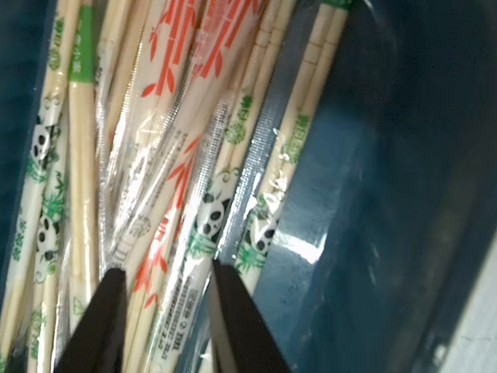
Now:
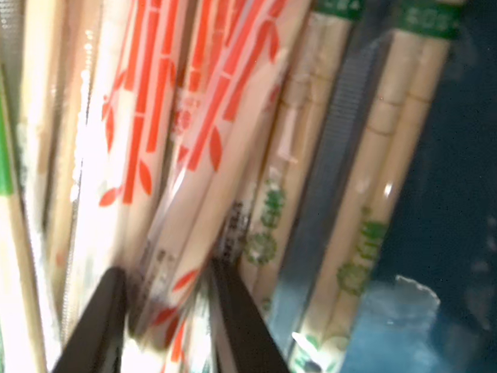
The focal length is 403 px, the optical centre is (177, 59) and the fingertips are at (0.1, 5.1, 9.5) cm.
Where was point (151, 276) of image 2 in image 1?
[169, 148]
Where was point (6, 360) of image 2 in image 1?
[72, 201]
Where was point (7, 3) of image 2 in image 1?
out of view
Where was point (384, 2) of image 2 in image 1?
out of view
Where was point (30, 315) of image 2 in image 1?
[88, 166]
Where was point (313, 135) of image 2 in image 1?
[271, 64]
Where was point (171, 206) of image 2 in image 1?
[185, 101]
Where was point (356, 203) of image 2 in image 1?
[295, 104]
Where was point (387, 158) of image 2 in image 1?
[313, 78]
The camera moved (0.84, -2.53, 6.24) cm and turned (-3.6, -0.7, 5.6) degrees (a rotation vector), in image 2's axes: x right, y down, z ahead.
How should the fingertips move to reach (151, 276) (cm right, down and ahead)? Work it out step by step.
Match in image 1: (169, 148)
Lens distortion: small
Corrected for the turn = (169, 148) rotated by (3.6, 0.7, -5.6) degrees = (181, 122)
Shift in y = 122 - 276 = -154 px
Pixels from centre = 122 - 59 = 63 px
Depth = (focal length * move down - pixels from centre * move ahead) / shift = (403 * (-2.53) - 63 * 6.24) / (-154) = (-1019.59 - 393.12) / (-154) = -1412.71 / (-154) = 9.2 cm
Right of the camera ≈ -0.6 cm
Down from the camera ≈ 4.6 cm
From the fingertips = (right, down, depth) - fingertips = (-0.6, 4.6, 9.2) - (0.1, 5.1, 9.5) = (-0.7, -0.5, -0.3) cm
Is that point where the fingertips would close? yes
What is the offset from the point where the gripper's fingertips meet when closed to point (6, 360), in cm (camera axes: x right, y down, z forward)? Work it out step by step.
Match in image 1: (72, 201)
Lens distortion: small
Corrected for the turn = (72, 201) rotated by (3.6, 0.7, -5.6) degrees = (92, 182)
Shift in y = 182 - 360 = -178 px
Pixels from centre = 182 - 59 = 123 px
Depth = (focal length * move down - pixels from centre * move ahead) / shift = (403 * (-2.53) - 123 * 6.24) / (-178) = (-1019.59 - 767.52) / (-178) = -1787.11 / (-178) = 10.0 cm
Right of the camera ≈ -4.3 cm
Down from the camera ≈ 6.9 cm
From the fingertips = (right, down, depth) - fingertips = (-4.3, 6.9, 10.0) - (0.1, 5.1, 9.5) = (-4.4, 1.8, 0.5) cm
Is that point where the fingertips would close? no
